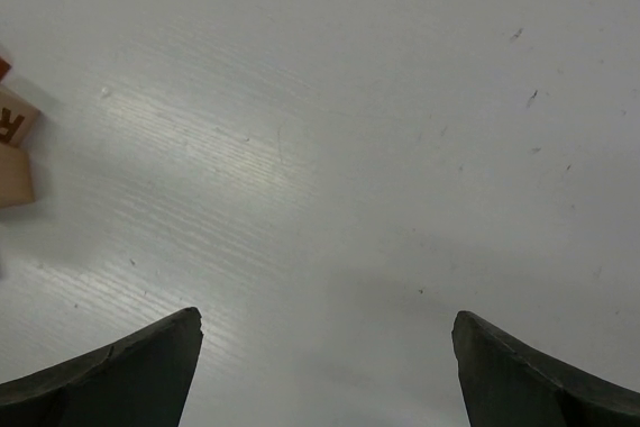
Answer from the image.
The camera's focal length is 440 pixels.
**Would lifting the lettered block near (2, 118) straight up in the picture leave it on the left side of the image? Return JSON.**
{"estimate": "yes"}

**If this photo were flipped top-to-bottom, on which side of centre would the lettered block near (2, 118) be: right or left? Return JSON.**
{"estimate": "left"}

